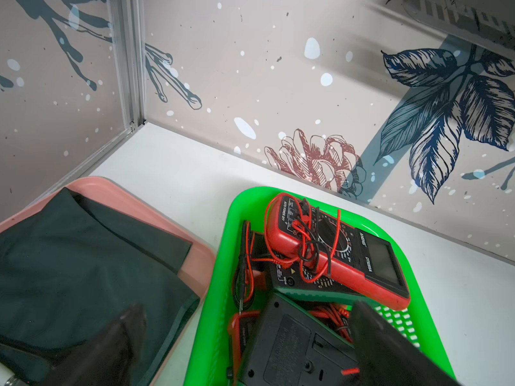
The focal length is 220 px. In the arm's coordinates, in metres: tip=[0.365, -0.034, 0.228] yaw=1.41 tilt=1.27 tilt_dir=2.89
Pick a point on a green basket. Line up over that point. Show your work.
Green basket: pixel (210, 359)
Spot straight below the gripper: (206, 362)
Offset right in the image ≈ 0.003 m
Offset up in the image ≈ 0.002 m
Image right, in the arm's axes = (cos(yaw), sin(yaw)) = (cos(1.41), sin(1.41)) = (0.160, 0.987)
Image up, in the arm's axes = (-sin(yaw), cos(yaw)) = (-0.987, 0.160)
Move = offset right × image right + offset up × image up = 0.003 × (0.160, 0.987) + 0.002 × (-0.987, 0.160) = (-0.001, 0.003) m
New position = tip + move = (0.365, -0.034) + (-0.001, 0.003) = (0.364, -0.031) m
Length of the move = √((-0.001)² + 0.003²) = 0.003 m
Lined up before the move (within 0.02 m)? 0.003 < 0.02, so yes
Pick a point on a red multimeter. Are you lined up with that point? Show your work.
Red multimeter: pixel (366, 268)
Spot straight below the gripper: (206, 362)
Offset right in the image ≈ 0.175 m
Offset up in the image ≈ 0.088 m
Image right, in the arm's axes = (cos(yaw), sin(yaw)) = (cos(1.41), sin(1.41)) = (0.160, 0.987)
Image up, in the arm's axes = (-sin(yaw), cos(yaw)) = (-0.987, 0.160)
Move = offset right × image right + offset up × image up = 0.175 × (0.160, 0.987) + 0.088 × (-0.987, 0.160) = (-0.059, 0.187) m
New position = tip + move = (0.365, -0.034) + (-0.059, 0.187) = (0.306, 0.153) m
Length of the move = √((-0.059)² + 0.187²) = 0.196 m
Lined up (within 0.02 m)? 0.196 ≥ 0.02, so no
